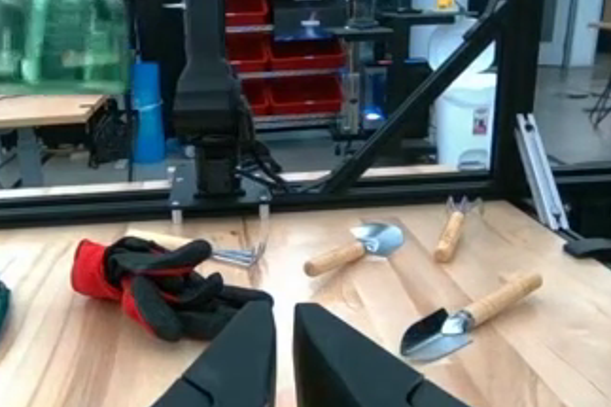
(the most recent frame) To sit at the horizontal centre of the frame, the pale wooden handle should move left.
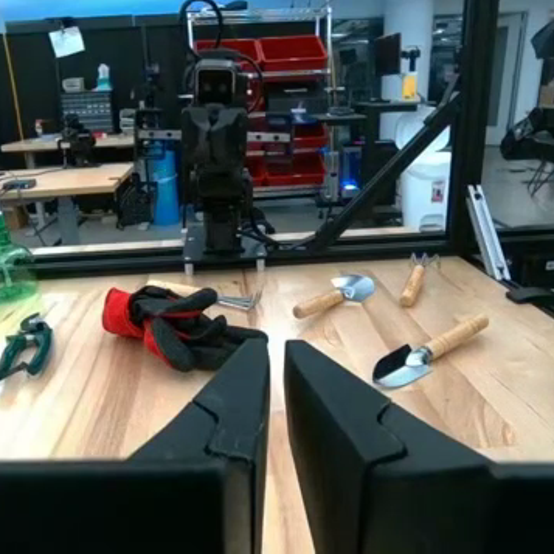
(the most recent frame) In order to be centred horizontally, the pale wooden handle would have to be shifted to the left.
